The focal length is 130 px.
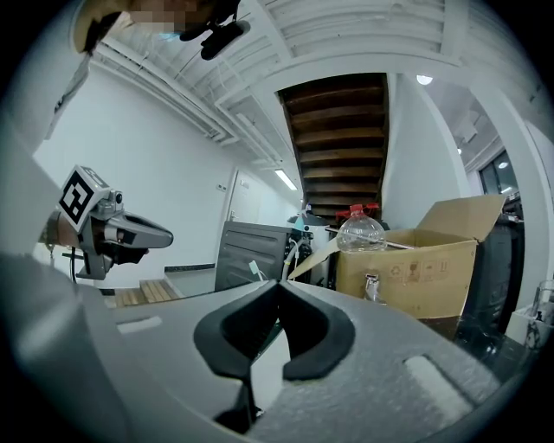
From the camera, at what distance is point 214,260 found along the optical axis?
2146mm

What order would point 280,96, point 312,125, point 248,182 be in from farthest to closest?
point 248,182
point 312,125
point 280,96

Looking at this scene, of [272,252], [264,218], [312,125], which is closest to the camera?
[272,252]

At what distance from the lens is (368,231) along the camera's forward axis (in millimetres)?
512

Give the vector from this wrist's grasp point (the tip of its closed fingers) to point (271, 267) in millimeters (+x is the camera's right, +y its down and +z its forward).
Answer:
(-23, 214, 563)

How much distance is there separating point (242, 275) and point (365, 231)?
70.5 cm

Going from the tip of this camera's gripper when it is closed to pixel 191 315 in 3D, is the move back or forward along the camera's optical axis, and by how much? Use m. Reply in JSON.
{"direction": "back", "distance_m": 0.061}

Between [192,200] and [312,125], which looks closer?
[312,125]

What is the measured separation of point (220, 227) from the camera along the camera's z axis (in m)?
2.243

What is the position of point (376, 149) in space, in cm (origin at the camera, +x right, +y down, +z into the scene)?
(125.2, -86.5, 131.1)

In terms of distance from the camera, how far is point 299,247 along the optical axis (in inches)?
31.02

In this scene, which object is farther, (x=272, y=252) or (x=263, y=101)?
(x=263, y=101)

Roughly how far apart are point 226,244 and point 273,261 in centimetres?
38.0

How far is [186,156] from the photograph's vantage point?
1599mm

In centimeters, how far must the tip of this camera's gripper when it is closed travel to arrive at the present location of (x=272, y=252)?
59.3

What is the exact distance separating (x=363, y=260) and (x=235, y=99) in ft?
6.633

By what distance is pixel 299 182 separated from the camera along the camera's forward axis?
3.800 metres

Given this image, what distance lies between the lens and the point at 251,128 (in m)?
1.666

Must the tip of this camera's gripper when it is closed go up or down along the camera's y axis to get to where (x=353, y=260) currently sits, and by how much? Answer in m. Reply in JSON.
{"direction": "down", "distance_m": 0.090}

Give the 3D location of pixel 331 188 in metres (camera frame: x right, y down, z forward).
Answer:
(0.850, -0.456, 1.915)

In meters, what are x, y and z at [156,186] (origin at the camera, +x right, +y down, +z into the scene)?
(-1.554, -0.401, 1.307)

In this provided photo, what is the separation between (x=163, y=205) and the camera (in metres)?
1.411

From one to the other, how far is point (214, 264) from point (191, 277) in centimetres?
46.9

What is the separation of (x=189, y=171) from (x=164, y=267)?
142.3 cm

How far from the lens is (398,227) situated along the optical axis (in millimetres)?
1199

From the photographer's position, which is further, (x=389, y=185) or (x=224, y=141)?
(x=224, y=141)

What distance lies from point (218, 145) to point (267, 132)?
34.66 inches
